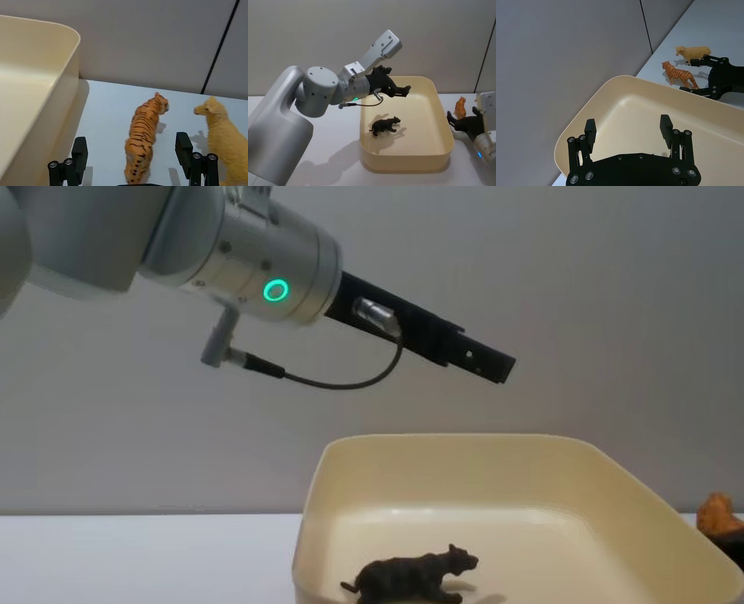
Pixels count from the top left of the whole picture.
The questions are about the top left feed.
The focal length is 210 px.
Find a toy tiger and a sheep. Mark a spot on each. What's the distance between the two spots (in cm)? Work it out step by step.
Toy tiger: at (144, 129), depth ≈ 19.9 cm
Sheep: at (233, 152), depth ≈ 17.4 cm
Difference in the image plane ≈ 7.4 cm
Depth difference = 19.9 − 17.4 = 2.5 cm
Straight-line distance = √(difference in the image plane² + depth difference²) = √(7.4² + 2.5²) = 7.8 cm
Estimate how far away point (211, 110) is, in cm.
21.0
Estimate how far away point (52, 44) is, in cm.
28.6
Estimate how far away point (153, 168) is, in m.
0.23
